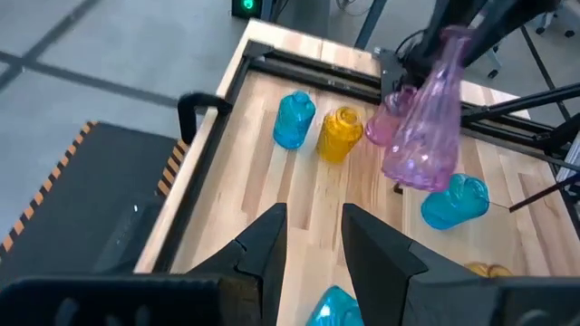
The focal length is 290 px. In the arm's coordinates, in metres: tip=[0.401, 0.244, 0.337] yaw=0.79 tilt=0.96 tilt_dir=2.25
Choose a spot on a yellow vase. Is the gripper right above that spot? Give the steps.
Yellow vase: pixel (341, 132)
Going straight down, the gripper lands at: (261, 323)
Offset right in the image ≈ 0.112 m
Offset up in the image ≈ 0.279 m
Image right, in the arm's axes = (cos(yaw), sin(yaw)) = (cos(0.79), sin(0.79)) = (0.704, 0.710)
Image up, in the arm's axes = (-sin(yaw), cos(yaw)) = (-0.710, 0.704)
Move = offset right × image right + offset up × image up = 0.112 × (0.704, 0.710) + 0.279 × (-0.710, 0.704) = (-0.119, 0.276) m
New position = tip + move = (0.401, 0.244) + (-0.119, 0.276) = (0.282, 0.520) m
Length of the move = √((-0.119)² + 0.276²) = 0.301 m
Lined up (within 0.02 m)? 0.301 ≥ 0.02, so no
